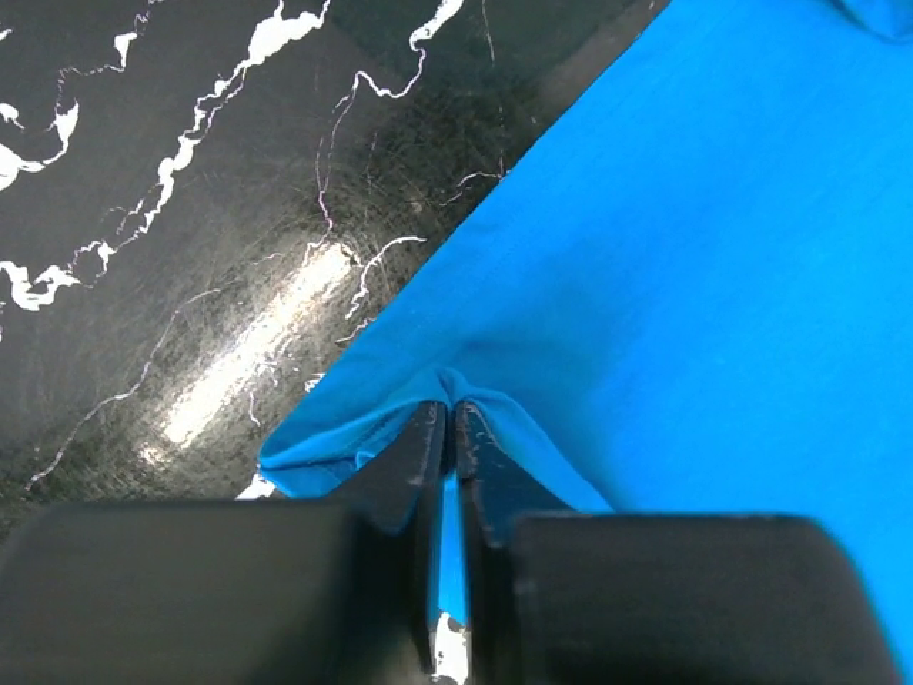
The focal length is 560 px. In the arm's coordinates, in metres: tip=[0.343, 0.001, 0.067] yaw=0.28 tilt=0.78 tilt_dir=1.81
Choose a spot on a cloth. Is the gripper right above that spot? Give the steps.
Cloth: pixel (671, 313)
Spot straight below the gripper: (451, 419)
Error right in the picture ≈ 0.083 m
Error up in the picture ≈ 0.028 m
Picture right, in the arm's axes = (cos(yaw), sin(yaw)) = (cos(0.28), sin(0.28)) = (0.961, 0.276)
Picture up, in the arm's axes = (-sin(yaw), cos(yaw)) = (-0.276, 0.961)
Move = error right × picture right + error up × picture up = 0.083 × (0.961, 0.276) + 0.028 × (-0.276, 0.961) = (0.072, 0.050) m
New position = tip + move = (0.343, 0.001) + (0.072, 0.050) = (0.415, 0.051) m
Length of the move = √(0.072² + 0.050²) = 0.088 m
Lined up (within 0.02 m)? 0.088 ≥ 0.02, so no
